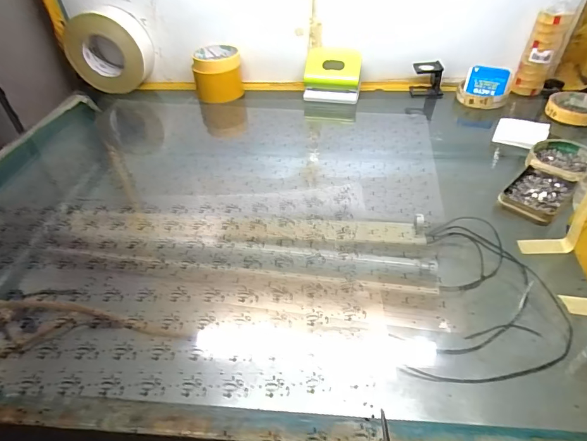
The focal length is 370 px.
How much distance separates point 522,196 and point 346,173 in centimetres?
21.5

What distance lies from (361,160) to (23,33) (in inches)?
33.40

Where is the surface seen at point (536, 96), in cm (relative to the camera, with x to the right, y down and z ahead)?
(44.5, -22.7, 68.2)

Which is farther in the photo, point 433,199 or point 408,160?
point 408,160

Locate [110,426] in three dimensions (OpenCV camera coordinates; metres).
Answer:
(-0.139, 0.156, 0.282)

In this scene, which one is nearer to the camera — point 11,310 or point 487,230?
point 11,310

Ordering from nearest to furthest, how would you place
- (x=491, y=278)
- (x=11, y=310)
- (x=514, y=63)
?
(x=11, y=310) → (x=491, y=278) → (x=514, y=63)

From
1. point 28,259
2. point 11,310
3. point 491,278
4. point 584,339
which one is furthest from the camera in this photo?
point 491,278

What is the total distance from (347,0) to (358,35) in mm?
60

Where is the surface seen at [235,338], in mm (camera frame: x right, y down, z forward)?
(-51, 105, 330)

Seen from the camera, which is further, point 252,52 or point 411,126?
point 252,52

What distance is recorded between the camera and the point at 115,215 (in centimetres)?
45.8

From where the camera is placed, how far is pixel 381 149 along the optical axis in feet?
1.813

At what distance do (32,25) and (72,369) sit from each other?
898 mm

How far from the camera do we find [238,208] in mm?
462

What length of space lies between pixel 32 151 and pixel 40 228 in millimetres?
266

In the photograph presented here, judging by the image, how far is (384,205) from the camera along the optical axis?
45.6 centimetres

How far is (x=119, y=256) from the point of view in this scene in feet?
1.333

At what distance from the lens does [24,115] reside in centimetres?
91.8

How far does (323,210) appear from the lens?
1.450 ft

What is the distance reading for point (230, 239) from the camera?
423 millimetres

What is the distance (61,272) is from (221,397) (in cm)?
22.6

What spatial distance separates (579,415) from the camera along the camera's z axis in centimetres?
43.3
